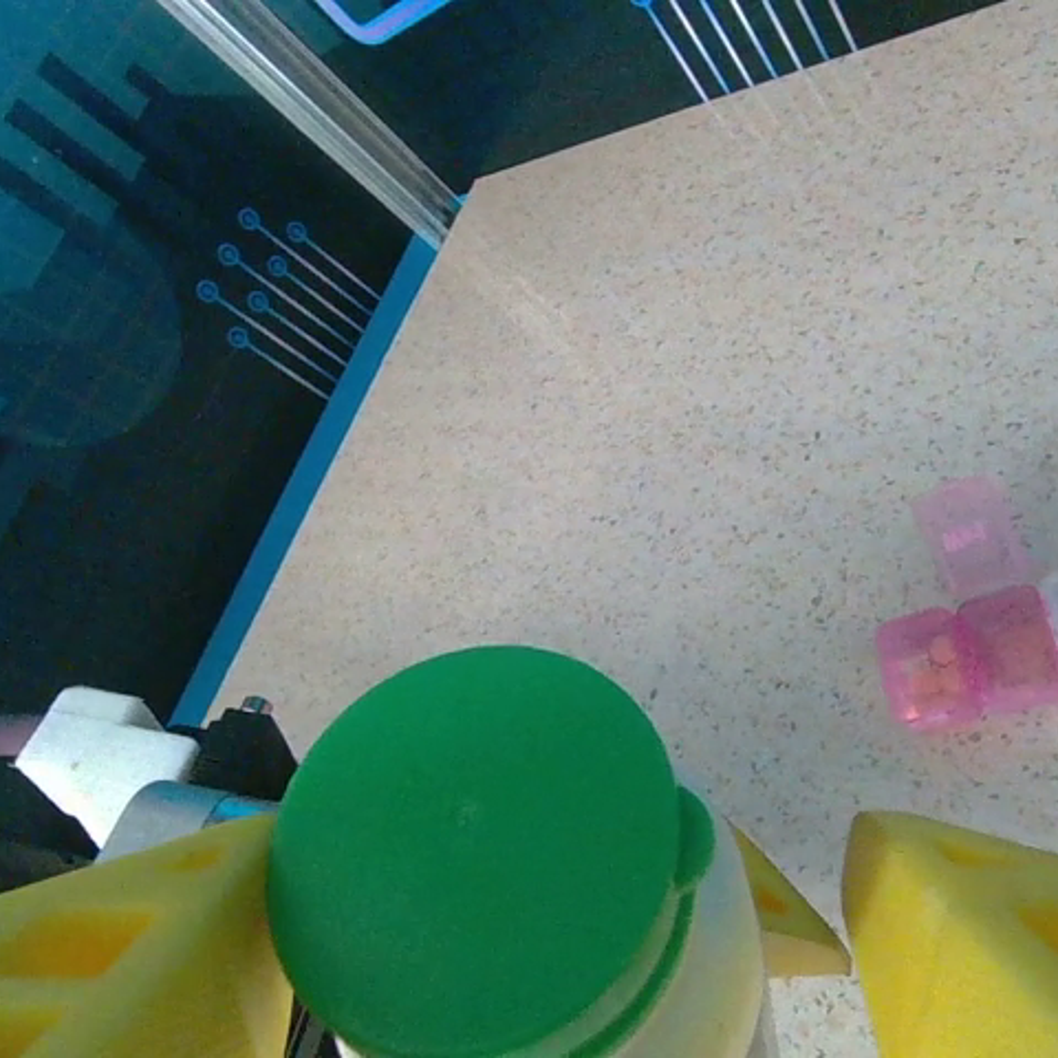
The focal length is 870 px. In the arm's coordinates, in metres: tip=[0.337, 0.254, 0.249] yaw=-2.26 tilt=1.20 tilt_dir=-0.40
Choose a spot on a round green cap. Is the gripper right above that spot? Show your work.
Round green cap: at (474, 847)
Going straight down, the gripper lands at: (575, 858)
Gap right in the picture ≈ 0.004 m
Gap up in the picture ≈ -0.005 m
Picture right, in the arm's axes = (cos(yaw), sin(yaw)) = (cos(-2.26), sin(-2.26)) = (-0.636, -0.772)
Picture up, in the arm's axes = (-sin(yaw), cos(yaw)) = (0.772, -0.636)
Move = gap right × picture right + gap up × picture up = 0.004 × (-0.636, -0.772) + (-0.005) × (0.772, -0.636) = (-0.006, 0.000) m
Target = tip + move = (0.337, 0.254) + (-0.006, 0.000) = (0.331, 0.254) m
Length of the move = √((-0.006)² + 0.000²) = 0.006 m
Lined up (within 0.02 m)? 0.006 < 0.02, so yes
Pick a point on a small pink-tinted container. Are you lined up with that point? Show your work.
Small pink-tinted container: at (929, 662)
Going straight down, the gripper lands at: (575, 858)
Gap right in the picture ≈ -0.006 m (measured parallel to the ground, though from here the point appears right of the landing spot)
Gap up in the picture ≈ 0.117 m
Picture right, in the arm's axes = (cos(yaw), sin(yaw)) = (cos(-2.26), sin(-2.26)) = (-0.636, -0.772)
Picture up, in the arm's axes = (-sin(yaw), cos(yaw)) = (0.772, -0.636)
Move = gap right × picture right + gap up × picture up = -0.006 × (-0.636, -0.772) + 0.117 × (0.772, -0.636) = (0.094, -0.070) m
Target = tip + move = (0.337, 0.254) + (0.094, -0.070) = (0.431, 0.184) m
Length of the move = √(0.094² + (-0.070)²) = 0.117 m
Lined up (within 0.02 m)? 0.117 ≥ 0.02, so no
